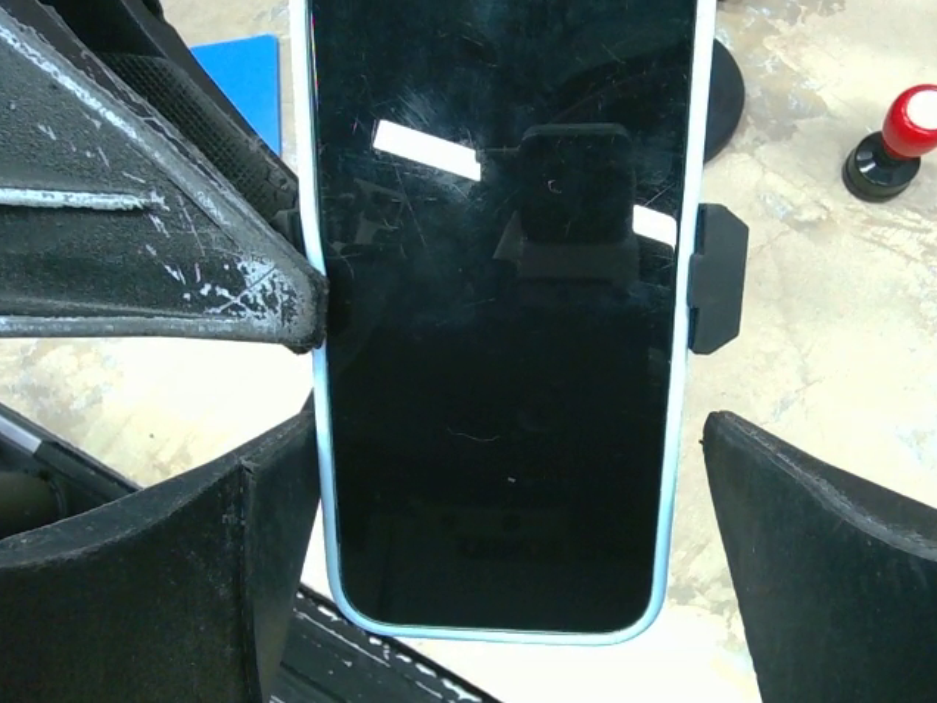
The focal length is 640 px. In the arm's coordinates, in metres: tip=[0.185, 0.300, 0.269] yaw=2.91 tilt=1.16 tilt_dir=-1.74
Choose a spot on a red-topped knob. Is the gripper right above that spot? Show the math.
Red-topped knob: pixel (924, 114)
Spot straight below the gripper: (514, 425)
Gap right in the picture ≈ 0.197 m
Gap up in the picture ≈ 0.194 m
Picture right, in the arm's axes = (cos(yaw), sin(yaw)) = (cos(2.91), sin(2.91)) = (-0.973, 0.230)
Picture up, in the arm's axes = (-sin(yaw), cos(yaw)) = (-0.230, -0.973)
Move = gap right · picture right + gap up · picture up = 0.197 · (-0.973, 0.230) + 0.194 · (-0.230, -0.973) = (-0.236, -0.143) m
Goal = tip + move = (0.185, 0.300) + (-0.236, -0.143) = (-0.051, 0.157) m
Distance to move = √((-0.236)² + (-0.143)²) = 0.276 m
Lined up (within 0.02 m)? 0.276 ≥ 0.02, so no
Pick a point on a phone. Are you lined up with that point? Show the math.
Phone: pixel (503, 112)
Spot straight below the gripper: (514, 425)
Gap right in the picture ≈ 0.005 m
Gap up in the picture ≈ 0.048 m
Picture right, in the arm's axes = (cos(yaw), sin(yaw)) = (cos(2.91), sin(2.91)) = (-0.973, 0.230)
Picture up, in the arm's axes = (-sin(yaw), cos(yaw)) = (-0.230, -0.973)
Move = gap right · picture right + gap up · picture up = 0.005 · (-0.973, 0.230) + 0.048 · (-0.230, -0.973) = (-0.016, -0.046) m
Goal = tip + move = (0.185, 0.300) + (-0.016, -0.046) = (0.169, 0.254) m
Distance to move = √((-0.016)² + (-0.046)²) = 0.049 m
Lined up (within 0.02 m)? 0.049 ≥ 0.02, so no
